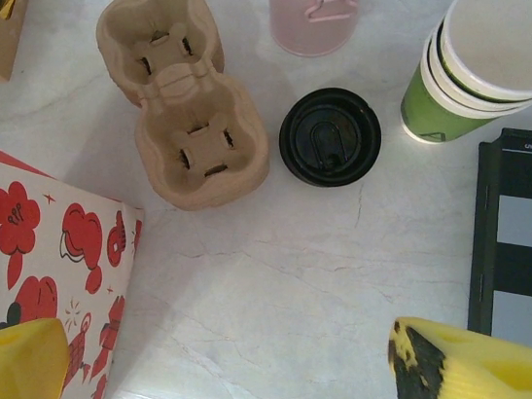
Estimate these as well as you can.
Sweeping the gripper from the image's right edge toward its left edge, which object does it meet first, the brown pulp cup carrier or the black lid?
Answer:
The black lid.
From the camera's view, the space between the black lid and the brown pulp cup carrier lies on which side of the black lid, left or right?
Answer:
Left.
